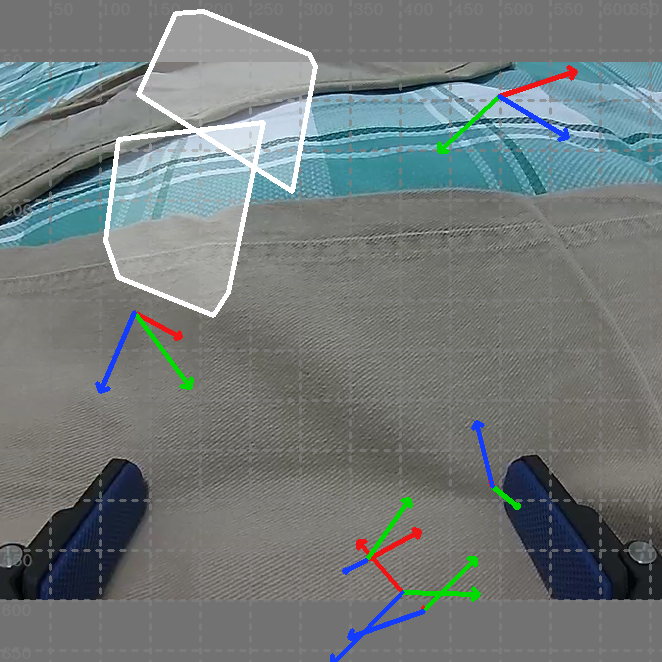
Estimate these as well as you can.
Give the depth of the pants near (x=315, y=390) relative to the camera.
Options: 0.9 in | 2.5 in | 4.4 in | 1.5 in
4.4 in
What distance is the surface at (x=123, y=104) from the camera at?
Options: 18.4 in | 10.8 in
10.8 in
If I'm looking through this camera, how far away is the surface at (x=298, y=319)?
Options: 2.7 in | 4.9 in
4.9 in
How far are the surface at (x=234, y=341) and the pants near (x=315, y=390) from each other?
1.2 in
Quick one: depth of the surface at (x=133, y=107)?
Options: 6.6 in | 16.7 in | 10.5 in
10.5 in
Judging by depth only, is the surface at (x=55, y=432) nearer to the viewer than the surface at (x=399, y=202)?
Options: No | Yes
Yes
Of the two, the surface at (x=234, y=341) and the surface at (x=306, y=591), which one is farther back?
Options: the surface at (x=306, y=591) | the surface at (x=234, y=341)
the surface at (x=234, y=341)
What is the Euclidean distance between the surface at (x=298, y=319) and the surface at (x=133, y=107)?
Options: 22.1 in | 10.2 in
10.2 in
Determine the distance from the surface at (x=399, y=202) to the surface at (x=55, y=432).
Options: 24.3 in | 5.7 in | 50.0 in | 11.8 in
5.7 in
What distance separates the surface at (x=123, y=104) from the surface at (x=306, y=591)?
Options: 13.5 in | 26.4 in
13.5 in
